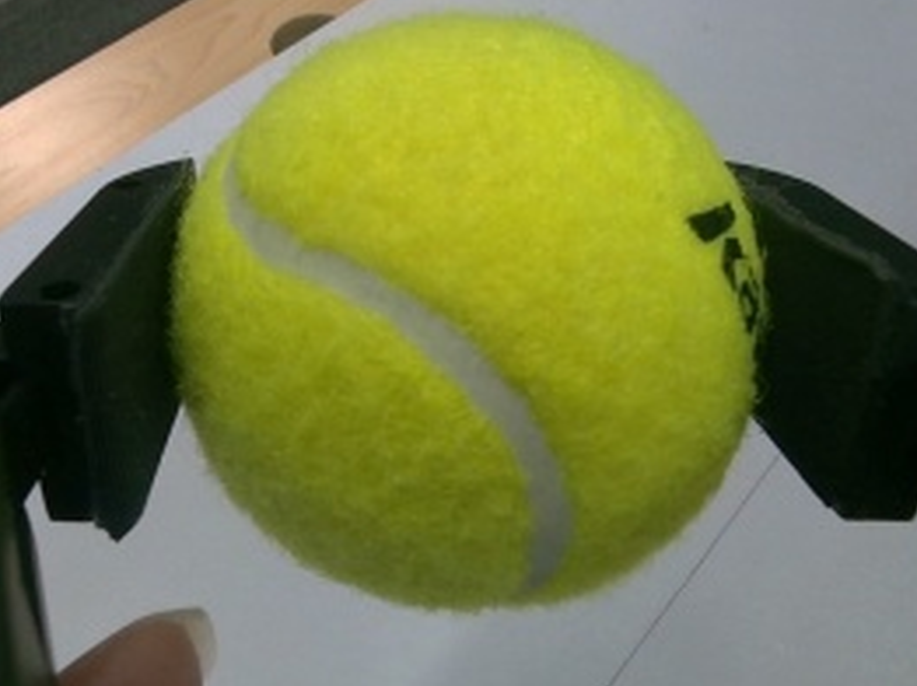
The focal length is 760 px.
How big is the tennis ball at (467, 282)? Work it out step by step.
True size: about 6.8 cm
Endpoints: (467, 15), (467, 607)
Apparent size = 607 - 15 = 592 px
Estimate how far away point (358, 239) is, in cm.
7.4
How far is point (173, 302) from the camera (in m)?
0.092
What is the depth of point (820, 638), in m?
0.236
